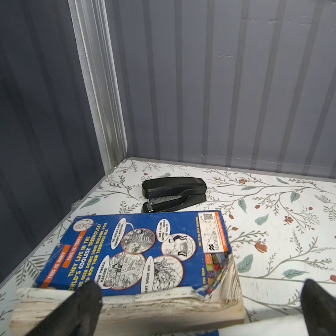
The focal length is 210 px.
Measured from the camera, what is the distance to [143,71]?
0.426 metres

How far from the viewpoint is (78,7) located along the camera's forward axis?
0.373m

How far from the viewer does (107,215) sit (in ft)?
0.961

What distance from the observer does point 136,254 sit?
22.9 centimetres

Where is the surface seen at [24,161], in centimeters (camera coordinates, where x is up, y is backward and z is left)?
(0.8, -32.2, 19.7)

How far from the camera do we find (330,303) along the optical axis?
0.219ft

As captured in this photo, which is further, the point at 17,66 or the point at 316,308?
the point at 17,66

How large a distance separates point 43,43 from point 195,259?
1.164 feet

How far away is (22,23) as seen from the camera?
0.302 meters

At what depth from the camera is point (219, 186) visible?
371 mm

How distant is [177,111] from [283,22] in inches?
9.28

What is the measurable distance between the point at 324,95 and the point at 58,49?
0.460 meters

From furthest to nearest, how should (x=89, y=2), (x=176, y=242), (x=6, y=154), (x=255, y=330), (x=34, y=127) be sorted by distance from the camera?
(x=89, y=2) > (x=34, y=127) > (x=6, y=154) > (x=176, y=242) > (x=255, y=330)

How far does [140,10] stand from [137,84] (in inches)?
4.63

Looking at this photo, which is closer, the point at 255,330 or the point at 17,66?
the point at 255,330

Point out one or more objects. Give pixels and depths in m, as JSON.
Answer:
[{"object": "black stapler", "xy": [174, 193], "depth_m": 0.310}, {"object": "worn blue book", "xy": [147, 253], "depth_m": 0.230}]

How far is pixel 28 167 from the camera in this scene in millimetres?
331

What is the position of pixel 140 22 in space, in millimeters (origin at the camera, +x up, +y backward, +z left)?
(246, -387, 45)
